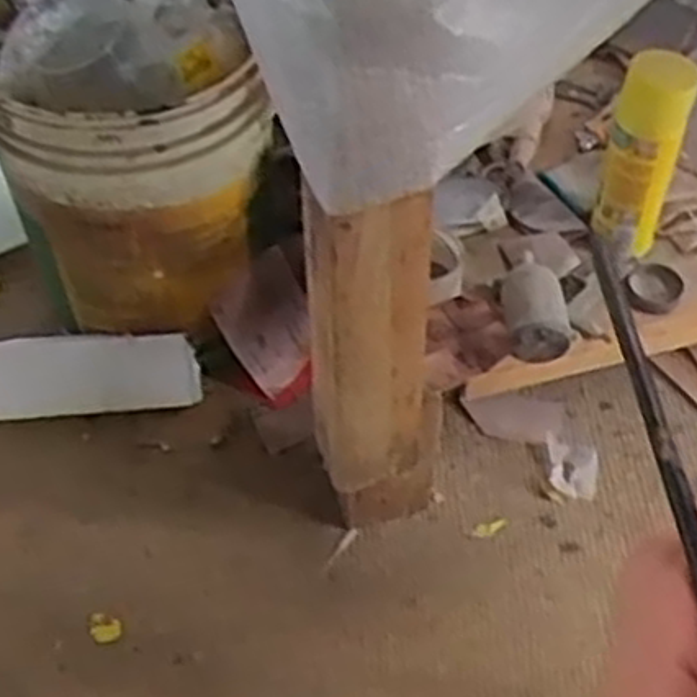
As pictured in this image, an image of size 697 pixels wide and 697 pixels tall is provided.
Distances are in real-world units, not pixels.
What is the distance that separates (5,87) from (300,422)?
0.45 m

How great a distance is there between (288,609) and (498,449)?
300mm

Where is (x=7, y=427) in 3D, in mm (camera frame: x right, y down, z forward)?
(-366, 86, 1203)

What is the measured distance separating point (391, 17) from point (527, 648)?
25.27 inches

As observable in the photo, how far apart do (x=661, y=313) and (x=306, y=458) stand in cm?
40.9

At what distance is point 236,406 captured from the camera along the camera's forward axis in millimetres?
1226

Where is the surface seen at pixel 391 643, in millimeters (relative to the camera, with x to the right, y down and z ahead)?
(42, 286, 1057)

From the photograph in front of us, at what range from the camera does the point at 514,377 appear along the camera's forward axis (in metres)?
1.03

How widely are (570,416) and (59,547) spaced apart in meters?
0.57

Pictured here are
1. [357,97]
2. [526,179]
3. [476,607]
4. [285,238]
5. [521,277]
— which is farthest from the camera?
[285,238]

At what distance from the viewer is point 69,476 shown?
117.8cm

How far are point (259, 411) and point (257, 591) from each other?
21.8cm

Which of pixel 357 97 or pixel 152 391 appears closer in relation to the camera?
pixel 357 97

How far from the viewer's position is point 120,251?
3.704 feet

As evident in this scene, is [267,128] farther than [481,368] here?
Yes

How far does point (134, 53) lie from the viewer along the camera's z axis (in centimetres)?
107.2

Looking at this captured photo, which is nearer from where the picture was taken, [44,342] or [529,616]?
[529,616]

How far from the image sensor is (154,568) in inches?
43.45

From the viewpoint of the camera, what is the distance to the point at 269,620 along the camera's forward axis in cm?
106.6

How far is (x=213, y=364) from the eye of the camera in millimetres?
1255

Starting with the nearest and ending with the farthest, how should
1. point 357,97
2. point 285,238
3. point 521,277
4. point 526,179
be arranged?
1. point 357,97
2. point 521,277
3. point 526,179
4. point 285,238

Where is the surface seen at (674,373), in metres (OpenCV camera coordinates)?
(0.378, 0.029, 1.253)

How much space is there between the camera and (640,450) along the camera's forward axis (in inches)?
47.61
